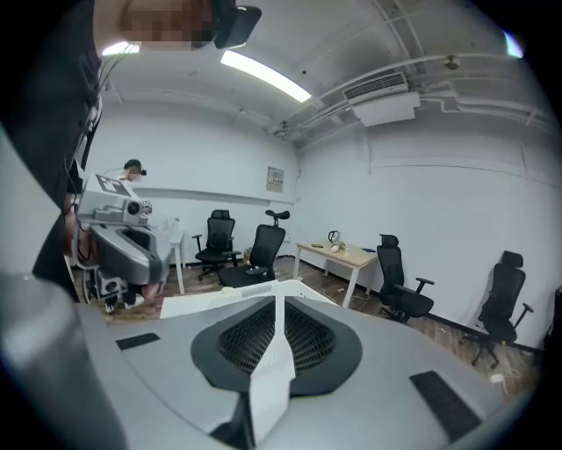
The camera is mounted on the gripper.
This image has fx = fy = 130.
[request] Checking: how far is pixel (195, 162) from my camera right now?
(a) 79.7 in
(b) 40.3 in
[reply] (a) 79.7 in
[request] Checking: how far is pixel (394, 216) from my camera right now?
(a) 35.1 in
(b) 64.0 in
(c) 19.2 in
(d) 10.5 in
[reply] (b) 64.0 in
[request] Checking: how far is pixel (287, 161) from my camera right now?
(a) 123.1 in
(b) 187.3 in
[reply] (a) 123.1 in
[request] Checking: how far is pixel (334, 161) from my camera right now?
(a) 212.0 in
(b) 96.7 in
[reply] (b) 96.7 in
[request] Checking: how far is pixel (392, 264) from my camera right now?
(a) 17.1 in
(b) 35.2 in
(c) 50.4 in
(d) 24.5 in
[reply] (c) 50.4 in
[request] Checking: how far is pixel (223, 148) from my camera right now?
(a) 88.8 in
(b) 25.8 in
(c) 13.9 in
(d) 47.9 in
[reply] (a) 88.8 in
